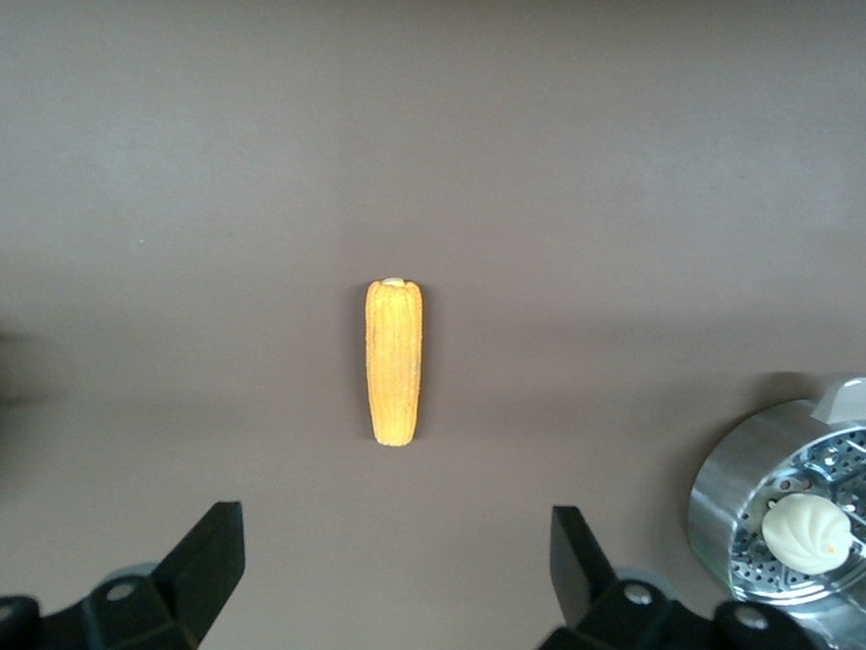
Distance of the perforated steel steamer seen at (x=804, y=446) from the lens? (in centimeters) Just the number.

45.5

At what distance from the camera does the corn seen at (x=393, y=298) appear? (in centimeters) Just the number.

45.6

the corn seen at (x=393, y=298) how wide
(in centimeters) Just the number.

4.7

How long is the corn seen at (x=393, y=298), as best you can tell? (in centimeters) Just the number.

15.7

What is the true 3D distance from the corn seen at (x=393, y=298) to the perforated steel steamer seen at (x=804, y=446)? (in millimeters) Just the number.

383

